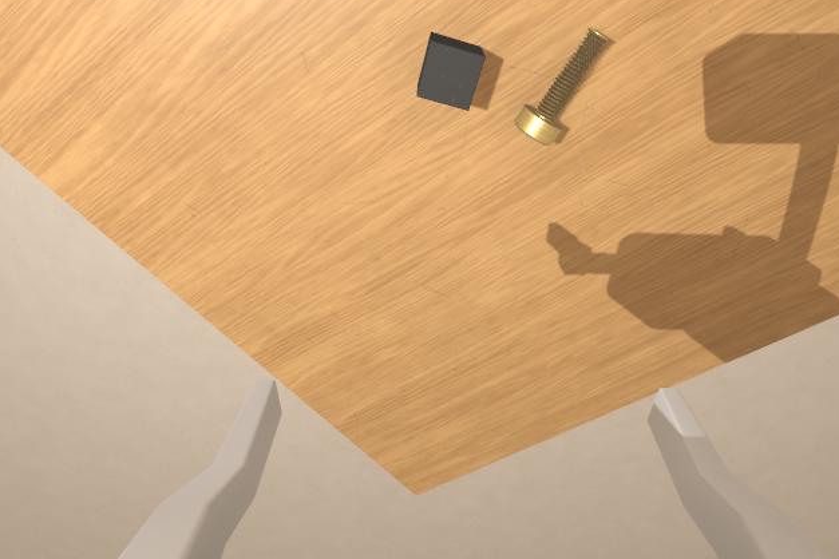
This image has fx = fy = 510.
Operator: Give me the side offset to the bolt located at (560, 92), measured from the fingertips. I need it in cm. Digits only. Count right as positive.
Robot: 7.0
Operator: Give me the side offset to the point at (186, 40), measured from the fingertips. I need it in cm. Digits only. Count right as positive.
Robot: -16.9
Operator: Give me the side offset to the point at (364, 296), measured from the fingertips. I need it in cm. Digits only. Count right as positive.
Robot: -7.1
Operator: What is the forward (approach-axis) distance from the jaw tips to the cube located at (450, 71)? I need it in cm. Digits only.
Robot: 22.9
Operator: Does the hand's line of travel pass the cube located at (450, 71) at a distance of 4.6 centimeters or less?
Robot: Yes.
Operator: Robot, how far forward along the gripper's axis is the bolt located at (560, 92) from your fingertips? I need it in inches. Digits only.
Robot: 9.5
